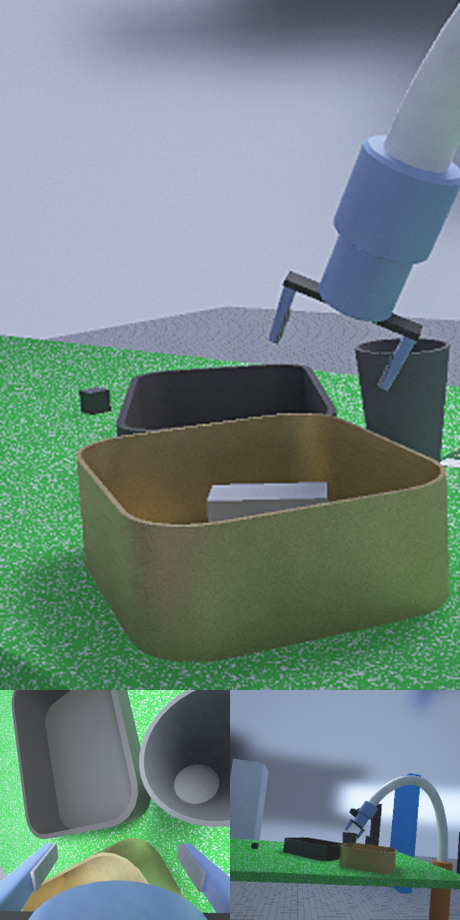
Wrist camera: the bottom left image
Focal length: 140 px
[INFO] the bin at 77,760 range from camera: 25 centimetres
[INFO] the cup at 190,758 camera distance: 15 centimetres
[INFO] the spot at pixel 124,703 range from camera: 18 centimetres
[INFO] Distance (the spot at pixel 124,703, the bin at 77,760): 12 centimetres
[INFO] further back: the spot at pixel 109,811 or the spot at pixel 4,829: the spot at pixel 4,829
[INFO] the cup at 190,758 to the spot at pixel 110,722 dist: 14 centimetres
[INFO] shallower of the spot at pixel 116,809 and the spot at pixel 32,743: the spot at pixel 116,809
